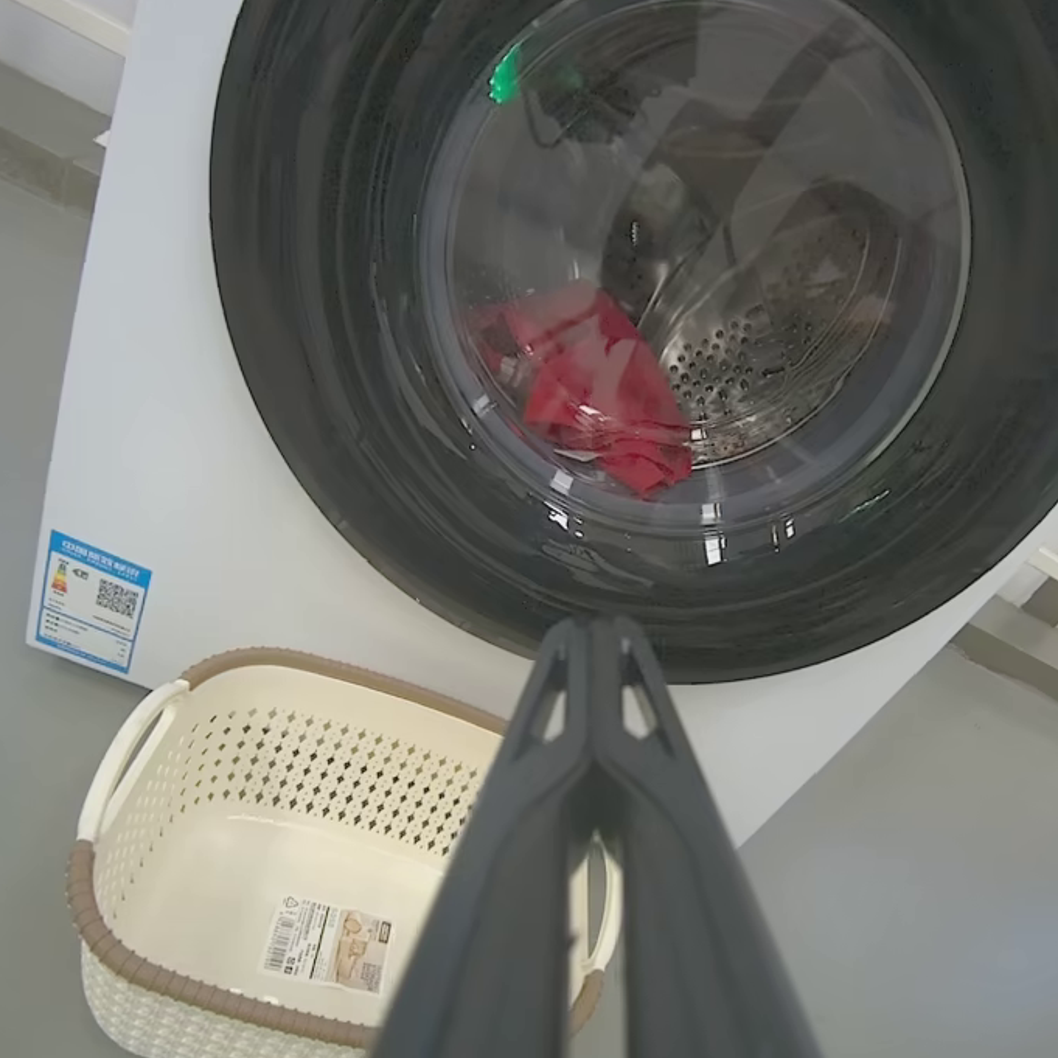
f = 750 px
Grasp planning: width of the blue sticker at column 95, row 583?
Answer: 6.3 centimeters
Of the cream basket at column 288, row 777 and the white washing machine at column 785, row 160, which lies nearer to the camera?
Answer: The white washing machine
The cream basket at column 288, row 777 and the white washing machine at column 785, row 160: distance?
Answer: 49.0 centimeters
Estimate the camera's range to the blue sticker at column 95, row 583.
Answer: 46.0 centimeters
